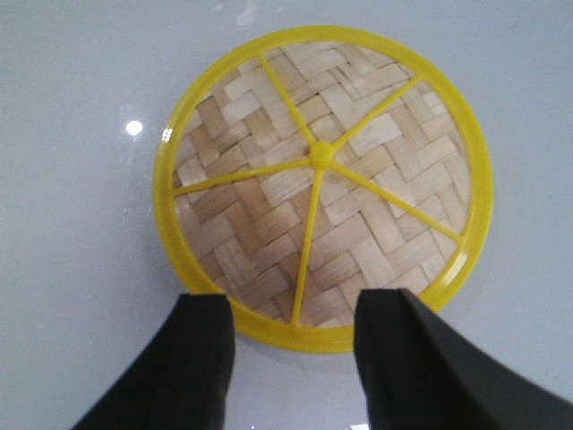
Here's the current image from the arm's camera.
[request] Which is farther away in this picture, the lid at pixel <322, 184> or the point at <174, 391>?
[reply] lid at pixel <322, 184>
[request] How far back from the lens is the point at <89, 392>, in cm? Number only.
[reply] 27.4
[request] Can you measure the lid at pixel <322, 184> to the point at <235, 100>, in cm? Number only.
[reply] 8.6
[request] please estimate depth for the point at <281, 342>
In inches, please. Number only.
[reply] 10.2
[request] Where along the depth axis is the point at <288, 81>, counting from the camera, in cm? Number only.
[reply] 29.3
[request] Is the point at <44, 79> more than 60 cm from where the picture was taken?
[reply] No.
